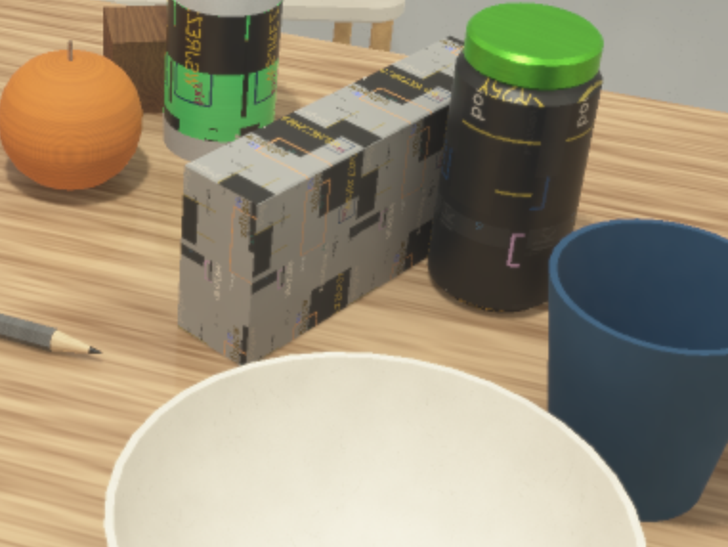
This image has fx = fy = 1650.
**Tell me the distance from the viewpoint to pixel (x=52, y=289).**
76.0 centimetres

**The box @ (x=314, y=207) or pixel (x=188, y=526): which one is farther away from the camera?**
The box @ (x=314, y=207)

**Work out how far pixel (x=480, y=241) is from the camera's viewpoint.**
75.5 centimetres

